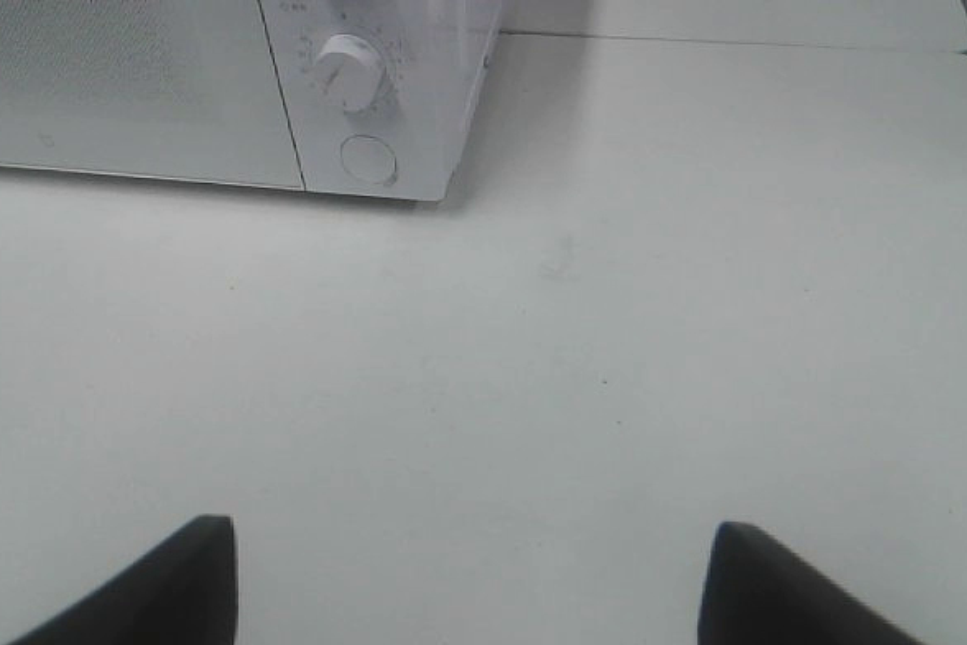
> Up-down offset from the TCP line to the microwave near (346, 97), per the wrist camera, in centimeters?
up by 4.8 cm
> Distance and direction, both horizontal and vertical, from the gripper's aim to the round button near (349, 64), in centimeters?
left by 5.9 cm and up by 6.4 cm
> what's the side-to-side gap from the fingers to the microwave near (346, 97)
Report lengths in centimeters.
left by 6.3 cm
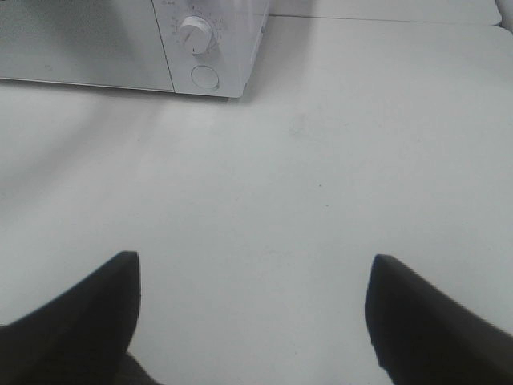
> Up-down offset from the TCP line to the round button near (205, 78), per the wrist camera, in centimeters?
up by 1.0 cm
> Distance and direction, both horizontal and vertical, from the gripper's aim to the dial near (195, 31), in centimeters?
left by 6.0 cm and up by 6.4 cm
> what's the side-to-side gap from the fingers to the microwave near (195, 47)
Report lengths in centimeters.
left by 6.2 cm
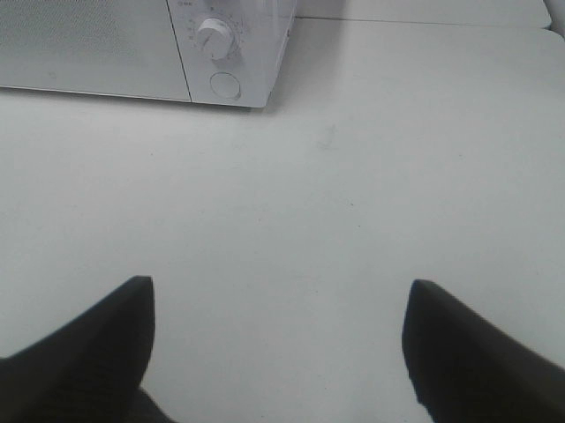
> Up-down offset from the TCP line to the round button near (224, 84), per the wrist camera, in centimeters?
up by 1.2 cm
> Distance and direction, both horizontal and vertical, from the gripper's aim to the microwave near (213, 52), in centimeters?
left by 6.3 cm and up by 4.8 cm
> what's the side-to-side gap from the fingers to the round button near (224, 84)
Report lengths in centimeters.
left by 5.7 cm
